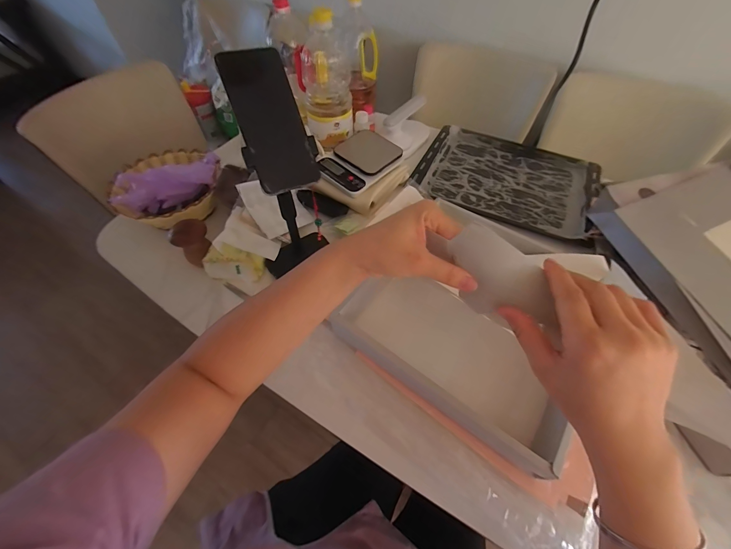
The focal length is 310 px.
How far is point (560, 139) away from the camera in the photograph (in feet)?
3.673

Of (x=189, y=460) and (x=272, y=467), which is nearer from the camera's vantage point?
(x=189, y=460)

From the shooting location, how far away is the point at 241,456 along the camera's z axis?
42.53 inches

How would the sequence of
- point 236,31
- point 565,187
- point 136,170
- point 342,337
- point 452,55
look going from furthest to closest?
point 236,31 → point 452,55 → point 565,187 → point 136,170 → point 342,337

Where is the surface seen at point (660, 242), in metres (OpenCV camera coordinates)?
(0.458, -0.050, 0.480)

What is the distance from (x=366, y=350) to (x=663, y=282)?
1.557ft

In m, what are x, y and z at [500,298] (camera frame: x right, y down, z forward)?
(0.123, 0.022, 0.281)

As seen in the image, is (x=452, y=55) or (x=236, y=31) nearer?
(x=452, y=55)

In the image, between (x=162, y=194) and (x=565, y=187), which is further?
(x=565, y=187)

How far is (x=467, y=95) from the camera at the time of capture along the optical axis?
1.072m

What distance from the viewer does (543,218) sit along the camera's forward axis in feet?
2.148

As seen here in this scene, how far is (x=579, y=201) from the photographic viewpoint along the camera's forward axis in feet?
2.230

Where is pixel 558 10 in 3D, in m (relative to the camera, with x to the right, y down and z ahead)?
(0.546, -0.745, 0.873)

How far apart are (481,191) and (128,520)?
29.20 inches

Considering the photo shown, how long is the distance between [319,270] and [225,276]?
0.331 meters

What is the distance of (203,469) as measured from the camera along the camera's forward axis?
3.399 feet

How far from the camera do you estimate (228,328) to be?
0.323 m

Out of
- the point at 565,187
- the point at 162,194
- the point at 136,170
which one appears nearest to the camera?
the point at 162,194

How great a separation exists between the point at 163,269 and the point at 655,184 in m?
0.896

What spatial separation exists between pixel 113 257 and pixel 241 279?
0.941 feet

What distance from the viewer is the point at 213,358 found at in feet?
1.033

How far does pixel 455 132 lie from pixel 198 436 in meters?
0.831

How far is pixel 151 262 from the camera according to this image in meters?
0.592
